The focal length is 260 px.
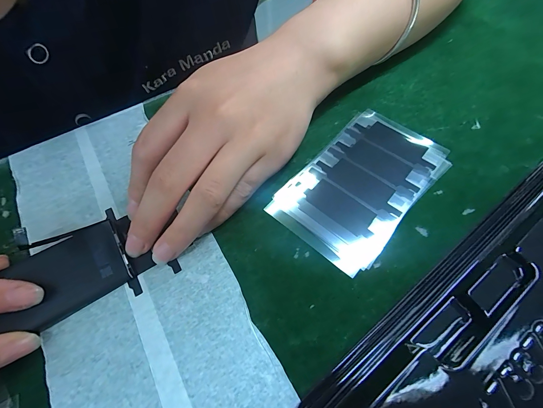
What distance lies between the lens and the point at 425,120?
7.30 inches

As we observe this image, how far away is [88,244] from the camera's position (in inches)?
5.55

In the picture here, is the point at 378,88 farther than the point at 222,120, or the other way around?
the point at 378,88

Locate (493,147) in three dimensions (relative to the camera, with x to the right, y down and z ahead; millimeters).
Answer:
(139, -35, 166)

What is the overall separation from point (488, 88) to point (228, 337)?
250 mm

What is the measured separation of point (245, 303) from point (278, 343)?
0.023m

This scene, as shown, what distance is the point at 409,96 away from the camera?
19.6cm

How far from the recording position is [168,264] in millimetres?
140

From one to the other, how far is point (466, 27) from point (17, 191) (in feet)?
1.229

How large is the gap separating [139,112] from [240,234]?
126mm

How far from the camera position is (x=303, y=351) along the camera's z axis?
0.388 ft

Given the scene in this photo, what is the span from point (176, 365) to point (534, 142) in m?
0.246

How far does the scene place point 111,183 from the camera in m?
0.166

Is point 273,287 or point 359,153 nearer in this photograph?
point 273,287

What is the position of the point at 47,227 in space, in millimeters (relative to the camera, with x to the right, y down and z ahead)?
(-129, 14, 152)

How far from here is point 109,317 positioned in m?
0.128

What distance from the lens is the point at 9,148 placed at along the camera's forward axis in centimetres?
20.1

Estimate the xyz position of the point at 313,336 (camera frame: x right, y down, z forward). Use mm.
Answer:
(19, 60, 121)

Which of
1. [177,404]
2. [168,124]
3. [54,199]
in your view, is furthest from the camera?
[54,199]

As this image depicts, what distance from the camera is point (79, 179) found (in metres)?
0.169

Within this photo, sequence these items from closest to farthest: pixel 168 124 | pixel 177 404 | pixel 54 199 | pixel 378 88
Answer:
pixel 177 404, pixel 168 124, pixel 54 199, pixel 378 88

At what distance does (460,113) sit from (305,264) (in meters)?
0.158
